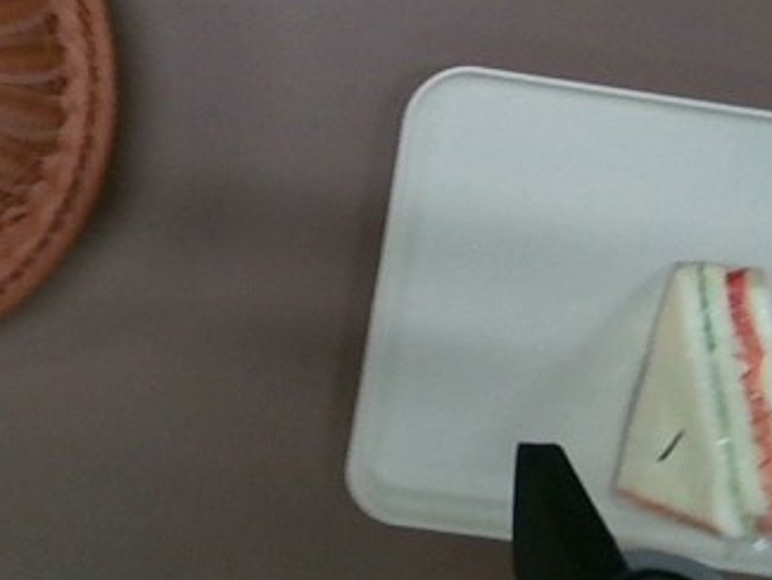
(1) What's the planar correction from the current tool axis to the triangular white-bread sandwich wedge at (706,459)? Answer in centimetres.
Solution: Shift 20.4 cm to the right and 14.2 cm down.
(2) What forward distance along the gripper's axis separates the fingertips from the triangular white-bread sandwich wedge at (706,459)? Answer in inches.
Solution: About 10.5 in, forward only.
